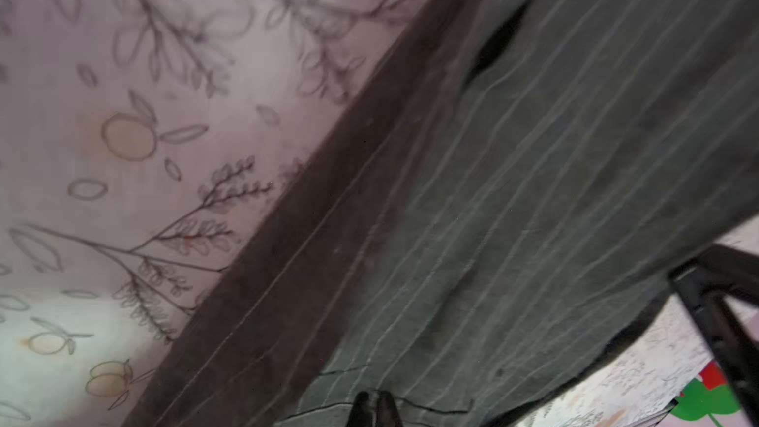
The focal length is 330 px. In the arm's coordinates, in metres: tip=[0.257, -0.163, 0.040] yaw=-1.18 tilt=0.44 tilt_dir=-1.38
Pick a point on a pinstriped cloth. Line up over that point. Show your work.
Pinstriped cloth: pixel (571, 202)
Where the gripper would land: (344, 346)
Gap right in the image: about 0.070 m
Gap up in the image: about 0.045 m
Image right, in the arm's axes = (cos(yaw), sin(yaw)) = (cos(-1.18), sin(-1.18)) = (0.381, -0.925)
Image up, in the arm's axes = (-sin(yaw), cos(yaw)) = (0.925, 0.381)
Move = gap right * image right + gap up * image up = 0.070 * (0.381, -0.925) + 0.045 * (0.925, 0.381) = (0.068, -0.048) m
Target = tip + move = (0.257, -0.163) + (0.068, -0.048) = (0.325, -0.211) m
Length of the move = sqrt(0.068^2 + (-0.048)^2) = 0.083 m
Lined up before the move (within 0.02 m)? 0.083 >= 0.02, so no
